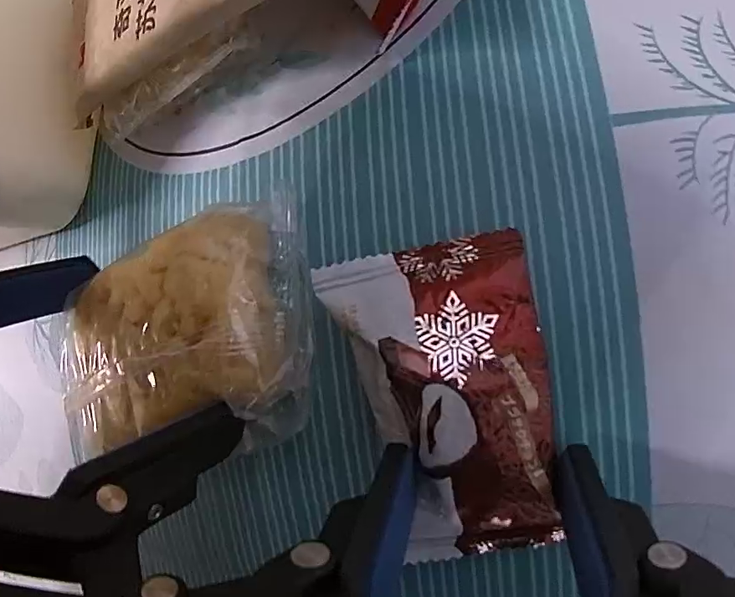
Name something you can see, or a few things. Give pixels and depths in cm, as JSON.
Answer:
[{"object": "brown snowflake packet", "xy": [477, 385], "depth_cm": 11.2}, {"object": "yellow packet", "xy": [184, 327], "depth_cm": 13.4}]

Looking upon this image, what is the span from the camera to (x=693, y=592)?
0.055m

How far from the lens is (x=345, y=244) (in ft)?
0.471

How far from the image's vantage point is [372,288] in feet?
0.398

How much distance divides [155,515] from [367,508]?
5.0cm

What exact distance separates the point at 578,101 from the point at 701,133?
34mm

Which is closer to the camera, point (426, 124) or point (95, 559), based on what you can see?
point (95, 559)

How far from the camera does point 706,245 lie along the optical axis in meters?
0.105

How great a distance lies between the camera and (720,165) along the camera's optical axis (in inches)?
4.07

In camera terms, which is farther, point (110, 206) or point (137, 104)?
point (110, 206)

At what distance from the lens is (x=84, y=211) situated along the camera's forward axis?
0.647 ft

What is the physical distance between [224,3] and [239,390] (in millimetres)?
97

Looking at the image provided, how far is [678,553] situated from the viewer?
0.210 feet

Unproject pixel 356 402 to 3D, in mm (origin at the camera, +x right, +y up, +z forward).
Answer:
(-4, -29, 141)

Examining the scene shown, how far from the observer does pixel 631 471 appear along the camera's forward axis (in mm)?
110

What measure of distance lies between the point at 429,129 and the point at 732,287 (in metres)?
0.090

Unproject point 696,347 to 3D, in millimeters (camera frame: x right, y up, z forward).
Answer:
(79, -11, 105)

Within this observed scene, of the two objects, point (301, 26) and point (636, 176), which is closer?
point (636, 176)
